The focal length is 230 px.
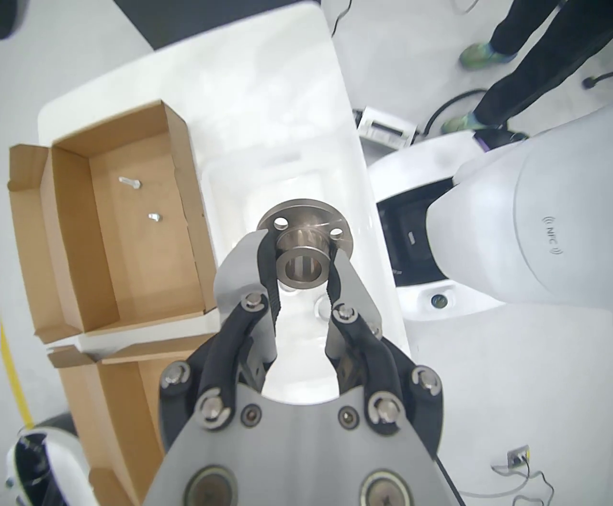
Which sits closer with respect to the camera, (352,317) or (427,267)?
(352,317)

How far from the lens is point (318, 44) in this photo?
0.37 m

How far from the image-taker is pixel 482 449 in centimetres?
105.1

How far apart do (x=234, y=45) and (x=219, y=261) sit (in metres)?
0.38

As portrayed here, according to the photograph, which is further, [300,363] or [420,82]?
[420,82]

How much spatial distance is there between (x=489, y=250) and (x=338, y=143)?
264mm

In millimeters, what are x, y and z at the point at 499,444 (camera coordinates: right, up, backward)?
(1026, -966, -1051)

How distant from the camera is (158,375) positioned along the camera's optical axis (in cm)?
40.2

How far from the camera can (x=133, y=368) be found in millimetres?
397

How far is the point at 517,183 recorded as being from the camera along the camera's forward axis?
9.46 inches

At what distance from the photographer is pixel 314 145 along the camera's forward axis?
14.69 inches

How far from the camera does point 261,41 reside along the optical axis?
37.3 cm

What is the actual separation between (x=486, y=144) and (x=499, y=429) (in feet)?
4.41

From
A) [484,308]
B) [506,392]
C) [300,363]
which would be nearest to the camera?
[300,363]

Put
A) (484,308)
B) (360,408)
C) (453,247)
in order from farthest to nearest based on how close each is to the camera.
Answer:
(484,308) → (453,247) → (360,408)

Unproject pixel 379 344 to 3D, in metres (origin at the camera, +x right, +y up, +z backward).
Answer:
(0.027, -0.030, -0.077)

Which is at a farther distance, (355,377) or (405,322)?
(405,322)

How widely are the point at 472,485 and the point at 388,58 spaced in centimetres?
222.0

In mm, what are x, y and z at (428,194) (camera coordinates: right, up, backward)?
(434, 207, -756)

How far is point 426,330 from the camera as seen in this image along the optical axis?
3.399 feet

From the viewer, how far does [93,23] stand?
1166mm

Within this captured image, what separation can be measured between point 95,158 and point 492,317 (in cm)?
149.9

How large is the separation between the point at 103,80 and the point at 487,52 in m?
1.39
